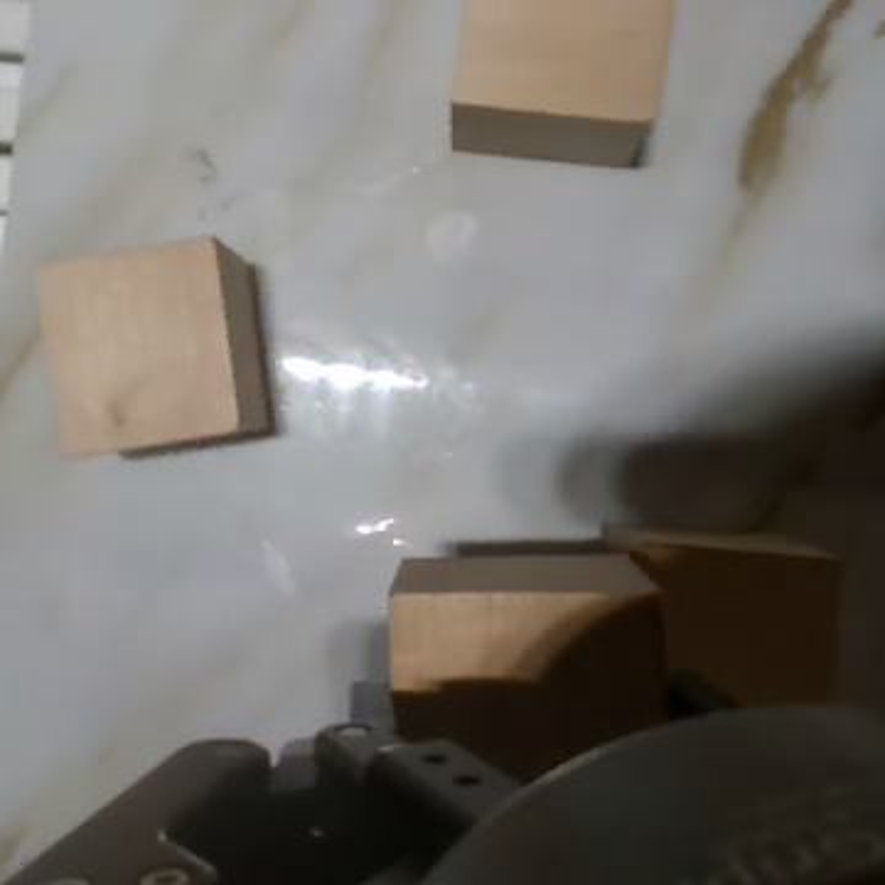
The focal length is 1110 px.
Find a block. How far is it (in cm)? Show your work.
Position in the image: (148, 308)
Opposite edges: (139, 250), (169, 447)
Span in pixels = √((169 − 139)² + (447 − 250)²) = 199 px
Physical span ≈ 5.1 cm
Distance from the camera = focal length × physical span / span in pixels = 1110 × 5.1 / 199 = 28.4 cm
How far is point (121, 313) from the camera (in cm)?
28.5
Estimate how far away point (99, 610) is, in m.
0.34
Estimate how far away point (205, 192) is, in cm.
33.3
